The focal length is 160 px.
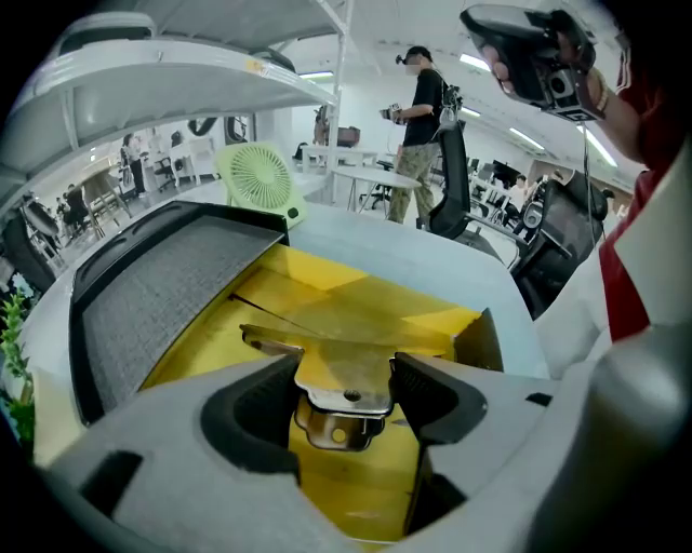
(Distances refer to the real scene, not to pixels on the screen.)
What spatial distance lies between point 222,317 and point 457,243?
41.2cm

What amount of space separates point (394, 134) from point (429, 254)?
4.587 metres

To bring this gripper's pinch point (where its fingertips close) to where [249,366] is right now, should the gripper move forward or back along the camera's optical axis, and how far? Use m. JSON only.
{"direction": "back", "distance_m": 0.030}

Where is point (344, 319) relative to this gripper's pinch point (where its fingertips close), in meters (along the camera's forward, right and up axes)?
(0.043, -0.009, 0.011)

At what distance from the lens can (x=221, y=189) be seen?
1.949ft

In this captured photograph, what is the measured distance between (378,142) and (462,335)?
4.777 metres

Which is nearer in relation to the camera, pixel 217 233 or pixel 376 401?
pixel 376 401

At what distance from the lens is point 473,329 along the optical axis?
0.122m

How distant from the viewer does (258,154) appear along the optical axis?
0.221 m

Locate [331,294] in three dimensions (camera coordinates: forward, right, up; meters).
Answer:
(0.173, -0.015, -0.021)

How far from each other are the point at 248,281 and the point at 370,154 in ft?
5.086

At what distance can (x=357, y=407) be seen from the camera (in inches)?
3.04

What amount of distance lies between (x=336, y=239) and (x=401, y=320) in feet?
0.562

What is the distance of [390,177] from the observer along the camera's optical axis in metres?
0.766

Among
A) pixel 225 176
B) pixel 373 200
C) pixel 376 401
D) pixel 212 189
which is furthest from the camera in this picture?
pixel 373 200

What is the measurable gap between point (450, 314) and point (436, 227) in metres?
0.826

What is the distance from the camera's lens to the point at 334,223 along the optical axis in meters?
0.310

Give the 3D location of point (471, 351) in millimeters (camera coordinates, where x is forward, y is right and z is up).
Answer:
(114, 111, -68)

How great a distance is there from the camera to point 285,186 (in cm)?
27.1

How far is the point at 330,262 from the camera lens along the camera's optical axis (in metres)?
0.150

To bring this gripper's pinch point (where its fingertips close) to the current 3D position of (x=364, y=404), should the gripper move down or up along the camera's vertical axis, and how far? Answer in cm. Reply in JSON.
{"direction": "down", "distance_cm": 2.2}

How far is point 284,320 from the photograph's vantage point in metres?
0.146

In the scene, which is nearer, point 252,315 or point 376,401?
point 376,401

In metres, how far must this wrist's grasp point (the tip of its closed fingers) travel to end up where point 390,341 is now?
0.044

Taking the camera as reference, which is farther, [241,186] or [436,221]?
[436,221]

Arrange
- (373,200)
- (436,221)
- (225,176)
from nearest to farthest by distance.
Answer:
(225,176) → (436,221) → (373,200)

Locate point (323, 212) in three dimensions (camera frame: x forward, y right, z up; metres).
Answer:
(0.344, -0.047, 0.138)
